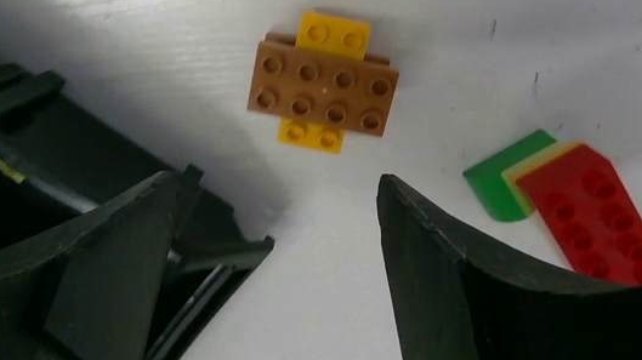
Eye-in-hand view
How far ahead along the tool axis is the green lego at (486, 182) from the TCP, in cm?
approx. 5.4cm

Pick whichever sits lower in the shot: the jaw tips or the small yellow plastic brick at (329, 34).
the jaw tips

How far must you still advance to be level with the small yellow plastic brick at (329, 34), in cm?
approx. 8.6cm

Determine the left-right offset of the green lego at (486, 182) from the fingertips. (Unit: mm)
right by 105mm

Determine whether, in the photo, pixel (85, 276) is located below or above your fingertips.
below

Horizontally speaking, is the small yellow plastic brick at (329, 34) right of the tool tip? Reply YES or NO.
YES

